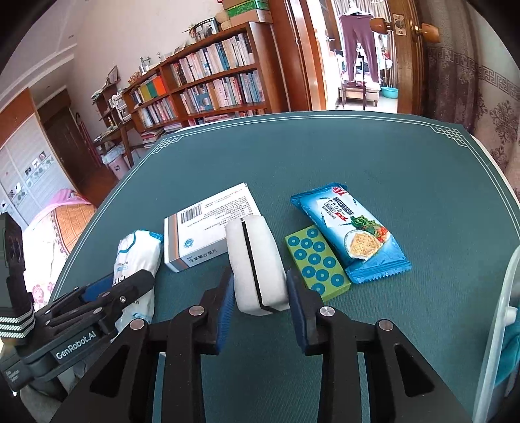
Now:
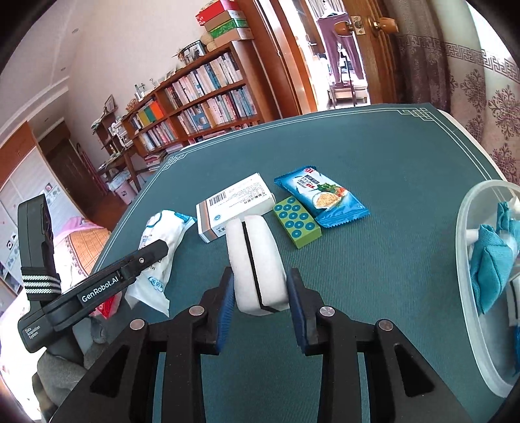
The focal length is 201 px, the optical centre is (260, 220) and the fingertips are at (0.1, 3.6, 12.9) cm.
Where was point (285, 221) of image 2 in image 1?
[302, 265]
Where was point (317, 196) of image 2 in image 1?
[351, 236]
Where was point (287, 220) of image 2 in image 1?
[305, 265]
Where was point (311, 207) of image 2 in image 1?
[343, 252]
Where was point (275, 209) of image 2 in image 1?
[289, 243]
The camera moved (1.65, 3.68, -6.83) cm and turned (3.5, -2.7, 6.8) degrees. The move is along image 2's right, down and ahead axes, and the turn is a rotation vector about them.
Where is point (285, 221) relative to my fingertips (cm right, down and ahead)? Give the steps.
Match in image 1: (302, 265)
Lens distortion: small
Corrected for the turn = (302, 265) rotated by (-3.5, 2.7, -6.8) degrees = (319, 273)
Parallax in y = 273 - 221 = 52 px
Pixels from centre = 273 - 220 = 53 px
Depth = (focal length × move down - pixels from centre × move ahead) / parallax = (201 × 3.68 - 53 × (-6.83)) / 52 = (739.68 - (-361.99)) / 52 = 1101.67 / 52 = 21.2 cm
Right of the camera = (x - centre x) × depth / focal length = (285 - 260) × 21.2 / 201 = 2.6 cm
Down from the camera = (y - centre y) × depth / focal length = (221 - 220) × 21.2 / 201 = 0.1 cm
Offset = (right, down, depth) - fingertips = (2.6, 0.1, 21.2) - (0.1, 3.6, 12.9) = (2.5, -3.5, 8.3) cm
Between the fingers? no
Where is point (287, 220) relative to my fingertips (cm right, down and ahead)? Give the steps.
Match in image 1: (305, 265)
Lens distortion: small
Corrected for the turn = (305, 265) rotated by (-3.5, 2.7, -6.8) degrees = (322, 272)
Parallax in y = 272 - 220 = 52 px
Pixels from centre = 272 - 220 = 52 px
Depth = (focal length × move down - pixels from centre × move ahead) / parallax = (201 × 3.68 - 52 × (-6.83)) / 52 = (739.68 - (-355.16)) / 52 = 1094.84 / 52 = 21.1 cm
Right of the camera = (x - centre x) × depth / focal length = (287 - 260) × 21.1 / 201 = 2.8 cm
Down from the camera = (y - centre y) × depth / focal length = (220 - 220) × 21.1 / 201 = 0.0 cm
Offset = (right, down, depth) - fingertips = (2.8, 0.0, 21.1) - (0.1, 3.6, 12.9) = (2.7, -3.6, 8.2) cm
Between the fingers? no
